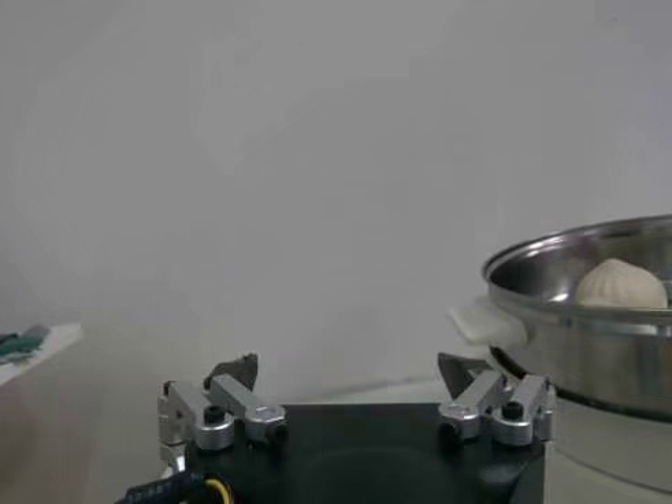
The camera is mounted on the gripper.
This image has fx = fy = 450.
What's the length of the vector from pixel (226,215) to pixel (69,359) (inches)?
14.6 in
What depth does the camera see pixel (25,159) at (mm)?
692 mm
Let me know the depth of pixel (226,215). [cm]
68.7 cm
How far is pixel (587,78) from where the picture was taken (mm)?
626 mm
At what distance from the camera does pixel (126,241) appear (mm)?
703 mm
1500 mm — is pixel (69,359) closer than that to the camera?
yes
